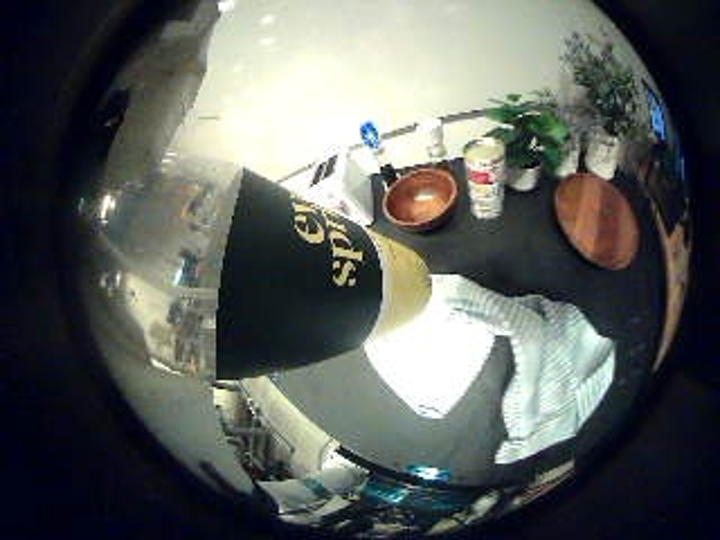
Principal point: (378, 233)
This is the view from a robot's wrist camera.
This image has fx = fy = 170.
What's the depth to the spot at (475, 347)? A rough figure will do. Along the camera's viewing axis, the spot at (475, 347) is 229mm out.
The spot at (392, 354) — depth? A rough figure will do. The spot at (392, 354) is at a depth of 286mm.
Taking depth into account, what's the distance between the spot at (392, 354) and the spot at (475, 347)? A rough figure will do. Measured point to point, the spot at (392, 354) and the spot at (475, 347) are 158mm apart.
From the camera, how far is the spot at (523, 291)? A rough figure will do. Along the camera's viewing axis, the spot at (523, 291) is 251mm out.
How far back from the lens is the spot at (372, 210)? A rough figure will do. From the viewpoint of this photo, the spot at (372, 210) is 572mm away.
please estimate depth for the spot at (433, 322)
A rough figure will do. The distance between the lens and the spot at (433, 322) is 286mm.
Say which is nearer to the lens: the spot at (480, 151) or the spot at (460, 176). Depth-wise, of the spot at (480, 151) and the spot at (460, 176), the nearer is the spot at (480, 151).
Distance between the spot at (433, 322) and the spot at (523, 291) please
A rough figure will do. Measured point to point, the spot at (433, 322) and the spot at (523, 291) are 186mm apart.
